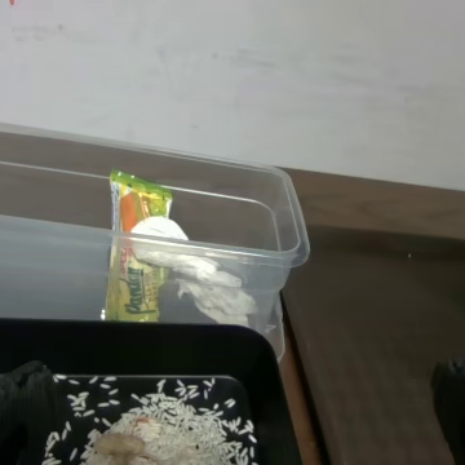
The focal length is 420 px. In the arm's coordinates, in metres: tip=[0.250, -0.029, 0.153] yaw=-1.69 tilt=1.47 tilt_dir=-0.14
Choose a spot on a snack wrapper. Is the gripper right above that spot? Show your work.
Snack wrapper: pixel (142, 199)
Spot straight below the gripper: below the picture
Offset right in the picture ≈ -0.064 m
Offset up in the picture ≈ 0.243 m
Picture right, in the arm's axes = (cos(yaw), sin(yaw)) = (cos(-1.69), sin(-1.69)) = (-0.119, -0.993)
Picture up, in the arm's axes = (-sin(yaw), cos(yaw)) = (0.993, -0.119)
Move = offset right × picture right + offset up × picture up = -0.064 × (-0.119, -0.993) + 0.243 × (0.993, -0.119) = (0.249, 0.035) m
Target = tip + move = (0.250, -0.029) + (0.249, 0.035) = (0.499, 0.006) m
Length of the move = √(0.249² + 0.035²) = 0.251 m
Lined up (within 0.02 m)? 0.251 ≥ 0.02, so no
